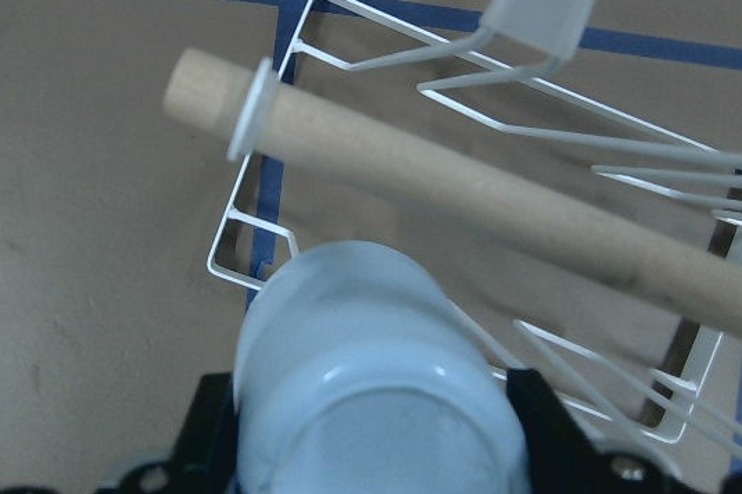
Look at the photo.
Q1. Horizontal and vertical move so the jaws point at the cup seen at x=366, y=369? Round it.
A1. left 0 cm, up 2 cm

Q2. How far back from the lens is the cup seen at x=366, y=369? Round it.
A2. 13 cm

